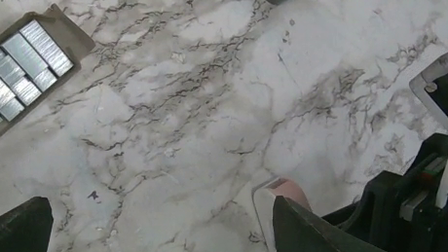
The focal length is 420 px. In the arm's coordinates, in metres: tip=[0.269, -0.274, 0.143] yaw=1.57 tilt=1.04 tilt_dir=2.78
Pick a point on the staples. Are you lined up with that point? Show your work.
Staples: at (13, 75)
Going straight down, the gripper lands at: (60, 195)
Offset right in the image ≈ -0.031 m
Offset up in the image ≈ 0.068 m
Image right, in the arm's axes = (cos(yaw), sin(yaw)) = (cos(1.57), sin(1.57)) = (0.001, 1.000)
Image up, in the arm's axes = (-sin(yaw), cos(yaw)) = (-1.000, 0.001)
Move = offset right · image right + offset up · image up = -0.031 · (0.001, 1.000) + 0.068 · (-1.000, 0.001) = (-0.068, -0.031) m
Target = tip + move = (0.269, -0.274) + (-0.068, -0.031) = (0.201, -0.305) m
Distance to move = √((-0.068)² + (-0.031)²) = 0.075 m
Lined up (within 0.02 m)? 0.075 ≥ 0.02, so no
